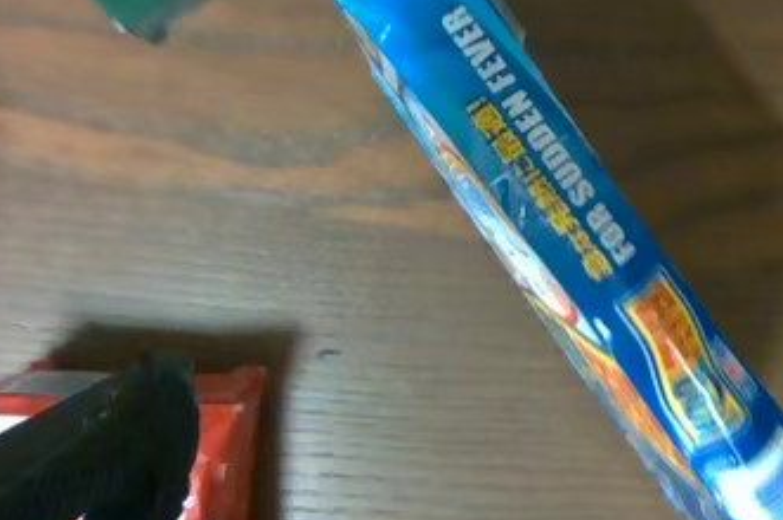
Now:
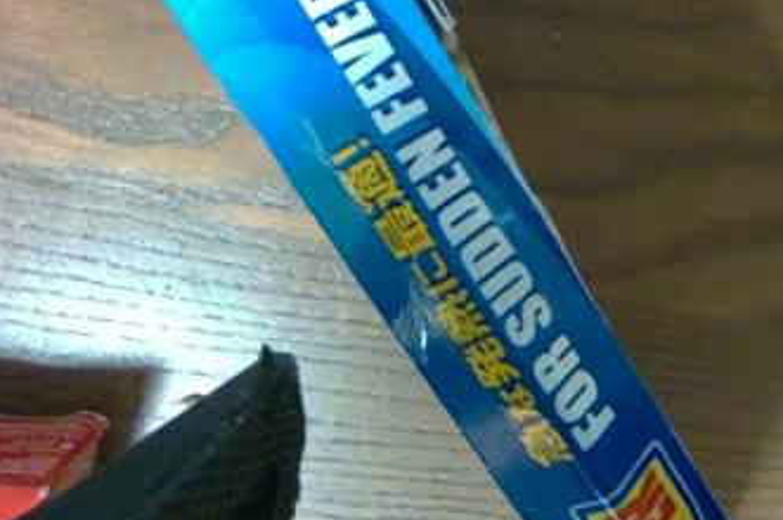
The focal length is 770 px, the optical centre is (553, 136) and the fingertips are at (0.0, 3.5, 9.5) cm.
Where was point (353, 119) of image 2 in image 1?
[476, 86]
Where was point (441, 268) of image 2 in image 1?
[530, 164]
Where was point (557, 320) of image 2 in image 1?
[597, 194]
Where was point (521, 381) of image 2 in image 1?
[580, 227]
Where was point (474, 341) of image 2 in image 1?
[551, 206]
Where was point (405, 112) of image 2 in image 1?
[504, 81]
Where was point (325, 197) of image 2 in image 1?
[462, 131]
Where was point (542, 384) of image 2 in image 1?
[592, 227]
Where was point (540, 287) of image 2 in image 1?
[586, 175]
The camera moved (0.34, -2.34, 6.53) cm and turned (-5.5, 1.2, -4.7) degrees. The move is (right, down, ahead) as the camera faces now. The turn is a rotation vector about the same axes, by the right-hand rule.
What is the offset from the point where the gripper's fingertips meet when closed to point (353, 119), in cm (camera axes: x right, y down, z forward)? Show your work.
In image 1: (476, 86)
Lens distortion: small
Corrected for the turn = (476, 86) rotated by (5.5, -1.2, 4.7) degrees = (466, 4)
Disparity in y = 4 - 119 = -115 px
Pixels from centre = 4 - 136 = -132 px
Depth = (focal length * move down - pixels from centre * move ahead) / disparity = (770 * (-2.34) - (-132) * 6.53) / (-115) = (-1801.8 - (-861.96)) / (-115) = -939.84 / (-115) = 8.2 cm
Right of the camera = (x - centre x) * depth / focal length = (353 - 553) * 8.2 / 770 = -2.1 cm
Down from the camera = (y - centre y) * depth / focal length = (119 - 136) * 8.2 / 770 = -0.2 cm
From the fingertips = (right, down, depth) - fingertips = (-2.1, -0.2, 8.2) - (0.0, 3.5, 9.5) = (-2.1, -3.7, -1.3) cm
Between the fingers? no
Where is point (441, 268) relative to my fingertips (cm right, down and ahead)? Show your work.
In image 1: (530, 164)
Lens distortion: small
Corrected for the turn = (530, 164) rotated by (5.5, -1.2, 4.7) degrees = (515, 87)
Disparity in y = 87 - 268 = -181 px
Pixels from centre = 87 - 136 = -49 px
Depth = (focal length * move down - pixels from centre * move ahead) / disparity = (770 * (-2.34) - (-49) * 6.53) / (-181) = (-1801.8 - (-319.97)) / (-181) = -1481.83 / (-181) = 8.2 cm
Right of the camera = (x - centre x) * depth / focal length = (441 - 553) * 8.2 / 770 = -1.2 cm
Down from the camera = (y - centre y) * depth / focal length = (268 - 136) * 8.2 / 770 = 1.4 cm
From the fingertips = (right, down, depth) - fingertips = (-1.2, 1.4, 8.2) - (0.0, 3.5, 9.5) = (-1.2, -2.1, -1.3) cm
Between the fingers? no
